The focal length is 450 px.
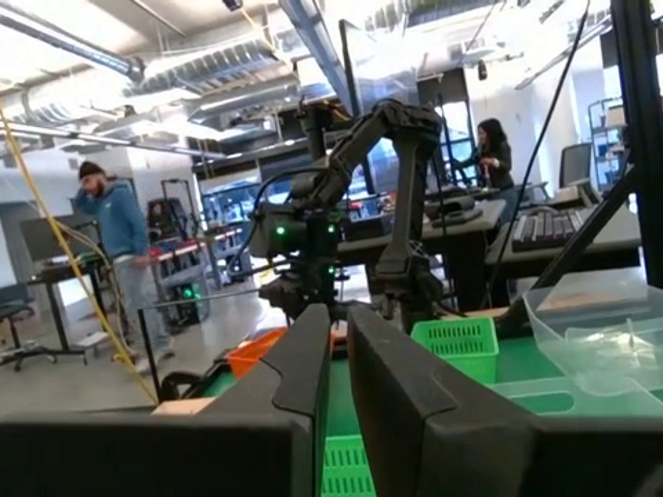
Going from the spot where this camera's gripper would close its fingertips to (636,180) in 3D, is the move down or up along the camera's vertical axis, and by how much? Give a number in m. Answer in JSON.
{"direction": "up", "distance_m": 0.119}

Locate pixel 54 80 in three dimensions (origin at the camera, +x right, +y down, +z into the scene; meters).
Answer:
(-2.771, -1.680, 4.229)

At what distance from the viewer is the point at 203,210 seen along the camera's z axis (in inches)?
210.18

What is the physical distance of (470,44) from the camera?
4.992 meters

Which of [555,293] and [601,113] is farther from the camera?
[601,113]

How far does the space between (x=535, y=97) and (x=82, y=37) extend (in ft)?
15.258

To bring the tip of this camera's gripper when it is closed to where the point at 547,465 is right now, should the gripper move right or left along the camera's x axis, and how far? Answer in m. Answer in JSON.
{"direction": "right", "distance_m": 0.017}

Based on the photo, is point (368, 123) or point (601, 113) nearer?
point (368, 123)

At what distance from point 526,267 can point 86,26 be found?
394.7cm

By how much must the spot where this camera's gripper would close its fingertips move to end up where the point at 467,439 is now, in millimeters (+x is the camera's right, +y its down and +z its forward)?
(14, 0, -61)

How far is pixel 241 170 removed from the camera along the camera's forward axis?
5447 millimetres

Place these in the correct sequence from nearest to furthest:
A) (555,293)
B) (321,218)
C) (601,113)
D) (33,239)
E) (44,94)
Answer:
(321,218) < (555,293) < (33,239) < (44,94) < (601,113)

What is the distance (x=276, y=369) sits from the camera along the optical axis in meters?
0.072

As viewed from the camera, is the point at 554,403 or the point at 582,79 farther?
the point at 582,79

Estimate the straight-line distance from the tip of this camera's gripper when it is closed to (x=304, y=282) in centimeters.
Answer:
50.5

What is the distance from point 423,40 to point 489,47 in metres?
0.810

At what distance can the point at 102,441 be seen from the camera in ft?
0.109

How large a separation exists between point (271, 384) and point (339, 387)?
61.9cm

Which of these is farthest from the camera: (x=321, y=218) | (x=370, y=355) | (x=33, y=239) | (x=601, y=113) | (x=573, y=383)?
(x=601, y=113)

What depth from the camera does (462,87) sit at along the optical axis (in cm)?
517.2

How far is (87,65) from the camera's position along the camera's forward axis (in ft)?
13.722

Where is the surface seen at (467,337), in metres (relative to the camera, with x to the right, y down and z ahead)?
(0.197, 0.131, 0.672)

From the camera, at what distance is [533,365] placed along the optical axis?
61.7 centimetres

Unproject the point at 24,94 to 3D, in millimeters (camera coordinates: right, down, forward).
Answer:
(-3067, -1538, 4187)

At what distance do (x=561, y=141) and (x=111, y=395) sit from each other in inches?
198.36

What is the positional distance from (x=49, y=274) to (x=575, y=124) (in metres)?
5.422

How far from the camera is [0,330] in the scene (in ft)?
15.309
